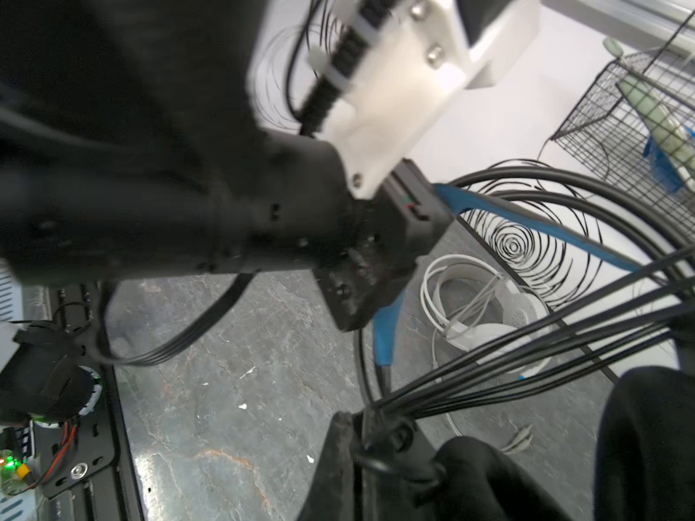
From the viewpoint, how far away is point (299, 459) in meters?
0.397

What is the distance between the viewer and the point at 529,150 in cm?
56.1

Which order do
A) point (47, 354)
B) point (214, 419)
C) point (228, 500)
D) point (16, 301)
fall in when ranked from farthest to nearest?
point (16, 301) > point (214, 419) > point (228, 500) > point (47, 354)

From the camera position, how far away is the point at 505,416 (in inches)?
18.15

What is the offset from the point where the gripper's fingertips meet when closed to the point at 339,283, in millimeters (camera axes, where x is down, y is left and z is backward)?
(-40, 6, -45)

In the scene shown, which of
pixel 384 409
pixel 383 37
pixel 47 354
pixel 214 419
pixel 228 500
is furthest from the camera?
pixel 214 419

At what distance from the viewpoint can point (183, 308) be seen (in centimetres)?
49.0

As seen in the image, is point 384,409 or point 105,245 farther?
point 384,409

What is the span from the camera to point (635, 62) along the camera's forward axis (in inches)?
15.49

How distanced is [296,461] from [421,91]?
0.435 metres

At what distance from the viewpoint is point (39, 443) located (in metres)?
0.367

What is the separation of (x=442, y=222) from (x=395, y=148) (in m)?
0.032

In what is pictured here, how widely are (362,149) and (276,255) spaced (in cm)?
5.2

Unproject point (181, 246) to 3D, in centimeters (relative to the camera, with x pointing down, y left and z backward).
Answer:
(-0.4, 5.2, -9.3)

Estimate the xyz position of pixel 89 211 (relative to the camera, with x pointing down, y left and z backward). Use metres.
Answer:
(-0.012, 0.065, -0.075)

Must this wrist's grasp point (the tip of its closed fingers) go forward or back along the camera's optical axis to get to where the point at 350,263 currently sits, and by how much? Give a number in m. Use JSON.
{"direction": "forward", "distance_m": 0.037}

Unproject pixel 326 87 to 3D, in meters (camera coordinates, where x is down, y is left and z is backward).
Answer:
(-0.056, 0.007, -0.100)

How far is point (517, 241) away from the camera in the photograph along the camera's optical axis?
0.640 metres

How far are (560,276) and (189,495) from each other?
711 millimetres

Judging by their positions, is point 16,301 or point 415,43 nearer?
point 415,43

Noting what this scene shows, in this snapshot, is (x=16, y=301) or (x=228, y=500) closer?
(x=228, y=500)

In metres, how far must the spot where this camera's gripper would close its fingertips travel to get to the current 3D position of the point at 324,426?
0.372

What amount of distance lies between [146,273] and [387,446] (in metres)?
0.088

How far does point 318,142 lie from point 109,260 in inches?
3.15

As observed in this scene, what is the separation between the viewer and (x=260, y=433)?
40.8 centimetres

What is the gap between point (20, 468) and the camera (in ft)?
1.145

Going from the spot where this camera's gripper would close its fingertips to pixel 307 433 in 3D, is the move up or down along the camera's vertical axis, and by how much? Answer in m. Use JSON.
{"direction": "down", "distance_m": 0.179}
